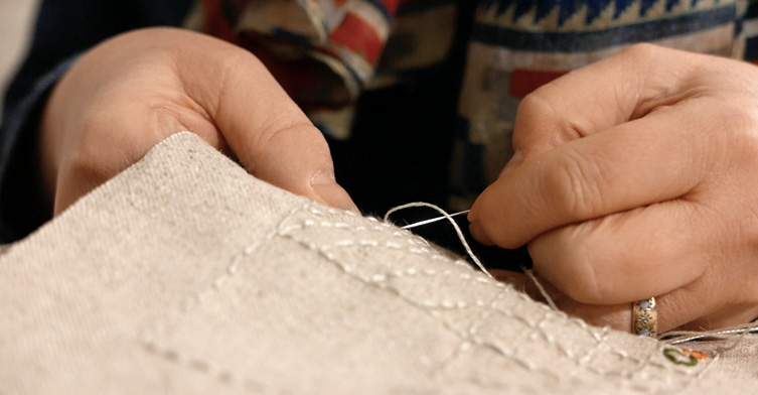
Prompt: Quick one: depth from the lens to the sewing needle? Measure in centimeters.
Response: About 26.1 cm

